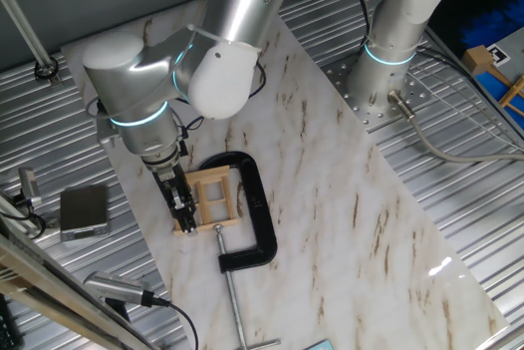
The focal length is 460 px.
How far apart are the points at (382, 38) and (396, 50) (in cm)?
4.5
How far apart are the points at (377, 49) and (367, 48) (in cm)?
3.7
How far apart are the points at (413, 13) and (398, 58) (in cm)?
13.9
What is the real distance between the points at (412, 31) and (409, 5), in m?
0.088
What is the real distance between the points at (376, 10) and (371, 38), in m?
0.065
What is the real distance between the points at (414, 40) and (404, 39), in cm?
3.1
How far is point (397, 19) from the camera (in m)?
0.962
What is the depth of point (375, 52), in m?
1.069
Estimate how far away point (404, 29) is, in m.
0.979
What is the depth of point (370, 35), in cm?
105.8
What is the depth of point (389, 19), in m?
0.977
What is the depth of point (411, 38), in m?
1.008
